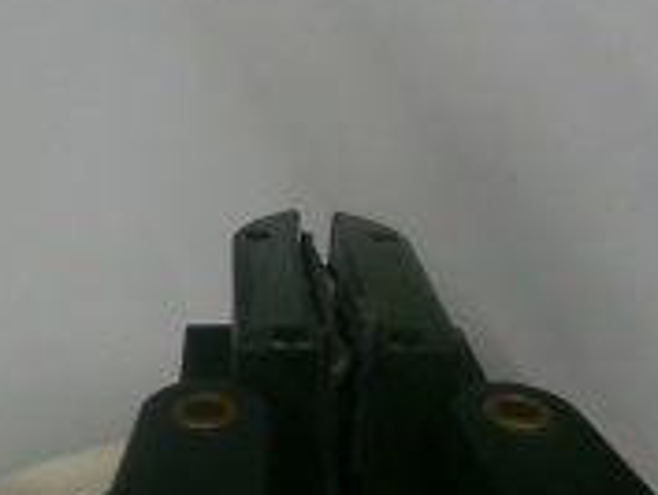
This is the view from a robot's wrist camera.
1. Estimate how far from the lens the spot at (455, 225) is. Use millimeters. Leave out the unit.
161
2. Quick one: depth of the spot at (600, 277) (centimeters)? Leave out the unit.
15.9
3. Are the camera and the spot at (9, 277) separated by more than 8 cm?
yes
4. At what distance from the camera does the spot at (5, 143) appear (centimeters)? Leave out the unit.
15.8
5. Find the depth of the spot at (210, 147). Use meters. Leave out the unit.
0.163
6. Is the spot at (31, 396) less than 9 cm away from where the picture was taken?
no
